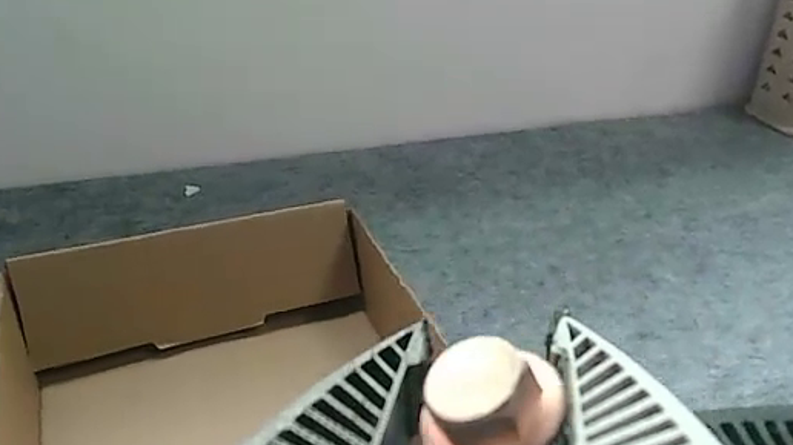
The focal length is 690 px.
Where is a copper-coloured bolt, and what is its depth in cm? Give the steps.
Location: (481, 399)
Endpoints: (424, 380), (549, 443)
Size in pixels = sqrt((549 - 424)^2 + (443 - 380)^2) = 140 px
Physical size: about 2.2 cm
Depth = focal length * physical size / size in pixels = 690 * 2.2 / 140 = 10.8 cm
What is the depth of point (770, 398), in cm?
33.8
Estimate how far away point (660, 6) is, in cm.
54.8
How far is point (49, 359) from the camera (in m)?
0.303
